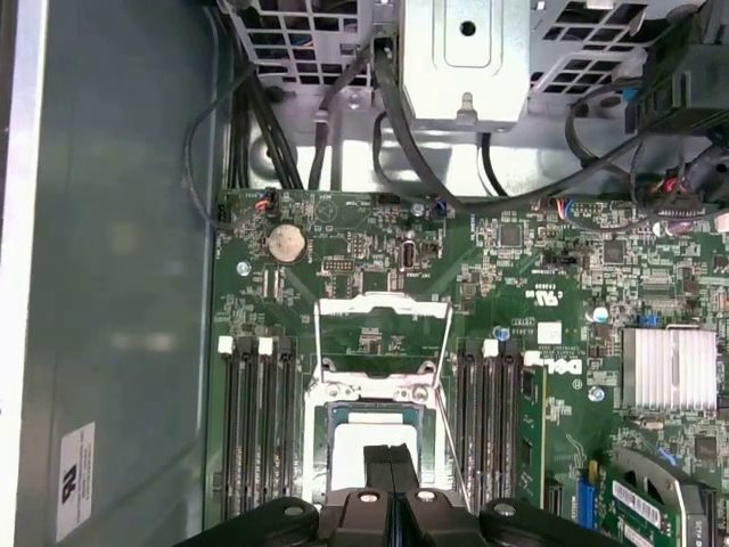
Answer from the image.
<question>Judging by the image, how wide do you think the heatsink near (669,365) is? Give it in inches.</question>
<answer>Close to 1.9 inches.</answer>
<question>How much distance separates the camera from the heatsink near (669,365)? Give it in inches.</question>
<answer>It's roughly 9.3 inches from the lens.</answer>
